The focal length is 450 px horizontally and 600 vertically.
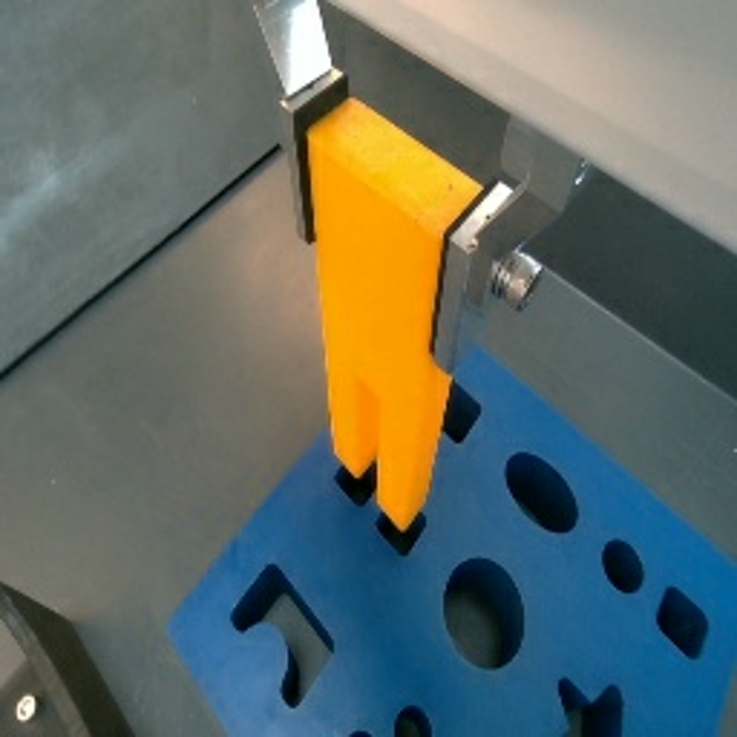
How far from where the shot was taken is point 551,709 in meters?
0.215

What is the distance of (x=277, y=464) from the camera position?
1.066 ft

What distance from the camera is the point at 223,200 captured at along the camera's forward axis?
45.0cm

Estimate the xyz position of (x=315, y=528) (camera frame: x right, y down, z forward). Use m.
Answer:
(-0.026, 0.068, 0.256)

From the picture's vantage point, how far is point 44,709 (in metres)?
0.255

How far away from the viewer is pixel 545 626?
0.232 m

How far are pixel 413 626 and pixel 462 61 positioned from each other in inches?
8.20

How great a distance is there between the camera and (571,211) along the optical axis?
0.378 m

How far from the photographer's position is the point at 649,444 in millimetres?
333

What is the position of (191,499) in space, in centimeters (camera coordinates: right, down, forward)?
(-11.8, 6.9, 31.3)

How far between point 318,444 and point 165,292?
0.206 m

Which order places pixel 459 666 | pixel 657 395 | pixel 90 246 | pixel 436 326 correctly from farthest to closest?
1. pixel 90 246
2. pixel 657 395
3. pixel 459 666
4. pixel 436 326

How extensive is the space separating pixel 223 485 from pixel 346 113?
0.239 metres

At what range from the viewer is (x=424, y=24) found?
0.281 ft

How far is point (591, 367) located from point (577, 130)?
331 mm

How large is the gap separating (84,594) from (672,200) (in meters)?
0.338

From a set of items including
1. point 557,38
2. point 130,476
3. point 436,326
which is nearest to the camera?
point 557,38

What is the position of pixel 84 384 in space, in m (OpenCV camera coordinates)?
(-0.219, 0.010, 0.354)

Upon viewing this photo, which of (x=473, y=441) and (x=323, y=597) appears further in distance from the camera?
(x=473, y=441)

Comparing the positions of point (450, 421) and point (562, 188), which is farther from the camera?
point (450, 421)

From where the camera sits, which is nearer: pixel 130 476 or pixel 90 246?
pixel 130 476

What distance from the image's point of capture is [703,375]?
357 millimetres

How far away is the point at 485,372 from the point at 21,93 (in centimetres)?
40.8
